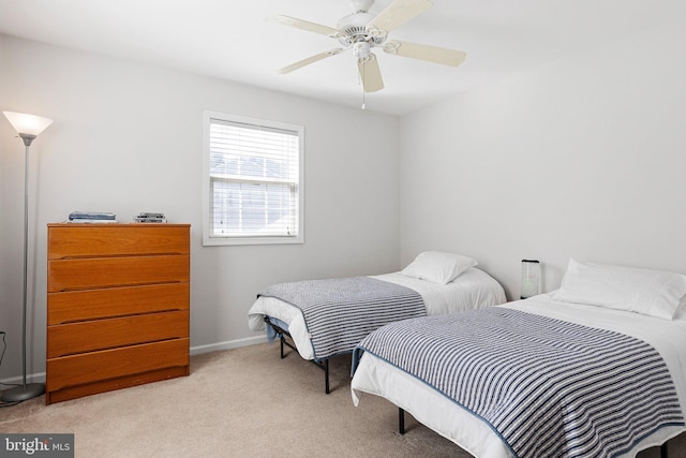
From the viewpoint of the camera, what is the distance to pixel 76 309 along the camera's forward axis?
8.27ft

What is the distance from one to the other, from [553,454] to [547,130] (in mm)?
2674

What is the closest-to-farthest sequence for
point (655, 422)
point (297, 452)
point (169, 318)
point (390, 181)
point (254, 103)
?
point (655, 422)
point (297, 452)
point (169, 318)
point (254, 103)
point (390, 181)

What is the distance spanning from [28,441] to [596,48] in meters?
4.43

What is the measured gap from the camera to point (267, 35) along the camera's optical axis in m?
2.69

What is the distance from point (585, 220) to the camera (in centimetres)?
294

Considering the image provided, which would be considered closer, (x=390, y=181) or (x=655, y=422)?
(x=655, y=422)

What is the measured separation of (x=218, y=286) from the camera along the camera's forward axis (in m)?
3.53

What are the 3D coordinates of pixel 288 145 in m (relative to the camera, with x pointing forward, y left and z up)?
(3.93, 0.56, 0.87)

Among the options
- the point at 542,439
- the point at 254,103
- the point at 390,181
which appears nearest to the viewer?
the point at 542,439

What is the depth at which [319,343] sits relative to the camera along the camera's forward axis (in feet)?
8.12

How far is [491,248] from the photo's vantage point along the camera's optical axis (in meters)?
3.68

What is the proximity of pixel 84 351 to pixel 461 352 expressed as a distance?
2.45 m

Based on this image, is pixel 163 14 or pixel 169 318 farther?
pixel 169 318

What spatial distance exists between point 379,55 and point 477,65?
860mm

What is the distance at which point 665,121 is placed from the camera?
8.23ft

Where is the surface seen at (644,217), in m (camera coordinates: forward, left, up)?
(2.61, -2.08, 0.08)

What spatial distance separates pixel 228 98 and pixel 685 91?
349cm

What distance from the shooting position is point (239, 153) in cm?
366

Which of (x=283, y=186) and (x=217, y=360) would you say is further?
(x=283, y=186)

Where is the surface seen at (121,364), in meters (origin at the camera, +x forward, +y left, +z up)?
(2.65, 1.56, -0.95)

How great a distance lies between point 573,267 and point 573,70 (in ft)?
5.12

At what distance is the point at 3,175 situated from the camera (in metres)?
2.70
